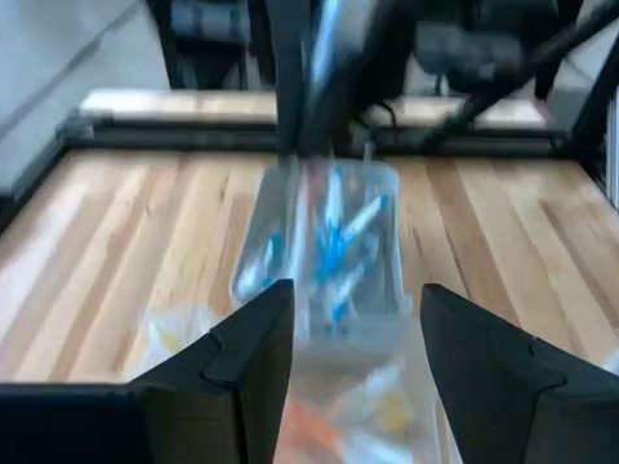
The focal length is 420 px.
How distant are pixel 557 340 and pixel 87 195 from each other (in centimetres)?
55.4

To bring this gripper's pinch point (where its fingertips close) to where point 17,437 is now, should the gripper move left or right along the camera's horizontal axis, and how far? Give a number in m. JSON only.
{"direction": "left", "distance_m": 0.038}

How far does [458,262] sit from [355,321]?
199 millimetres

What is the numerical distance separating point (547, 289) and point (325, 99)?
0.369m

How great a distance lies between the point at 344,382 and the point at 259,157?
0.365 metres

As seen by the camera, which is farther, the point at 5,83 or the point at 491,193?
the point at 5,83

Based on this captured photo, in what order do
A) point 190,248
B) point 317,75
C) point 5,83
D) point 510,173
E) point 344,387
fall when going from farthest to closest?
point 5,83 → point 510,173 → point 190,248 → point 344,387 → point 317,75

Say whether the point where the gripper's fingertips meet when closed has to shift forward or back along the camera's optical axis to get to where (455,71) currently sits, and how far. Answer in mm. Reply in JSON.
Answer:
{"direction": "forward", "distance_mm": 88}

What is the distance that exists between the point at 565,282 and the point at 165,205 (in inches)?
18.26

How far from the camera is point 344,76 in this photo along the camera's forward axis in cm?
17.0

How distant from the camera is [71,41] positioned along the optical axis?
134.87 inches

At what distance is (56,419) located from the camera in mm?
35

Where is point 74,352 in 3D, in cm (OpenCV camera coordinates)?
(-20.6, 10.6, 36.9)

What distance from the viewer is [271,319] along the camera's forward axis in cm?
8.1

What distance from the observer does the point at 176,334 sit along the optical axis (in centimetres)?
27.6

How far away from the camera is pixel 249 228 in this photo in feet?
1.214

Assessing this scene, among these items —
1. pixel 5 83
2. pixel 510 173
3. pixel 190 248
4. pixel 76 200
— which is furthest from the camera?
pixel 5 83

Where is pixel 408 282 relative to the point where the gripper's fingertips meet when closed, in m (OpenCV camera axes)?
(0.088, 0.033, 0.320)

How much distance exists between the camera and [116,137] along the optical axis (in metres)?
0.608

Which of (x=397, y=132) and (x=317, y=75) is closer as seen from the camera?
(x=317, y=75)

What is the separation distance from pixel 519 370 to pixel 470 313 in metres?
0.022

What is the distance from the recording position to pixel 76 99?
270.2 cm

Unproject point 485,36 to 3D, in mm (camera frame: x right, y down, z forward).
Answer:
(80, -89, 187)

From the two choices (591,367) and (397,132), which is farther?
(397,132)

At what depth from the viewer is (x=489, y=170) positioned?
58.1cm

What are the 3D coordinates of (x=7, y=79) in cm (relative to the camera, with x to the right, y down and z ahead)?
(-207.5, -104.9, 292.2)

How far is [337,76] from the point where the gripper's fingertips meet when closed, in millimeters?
103
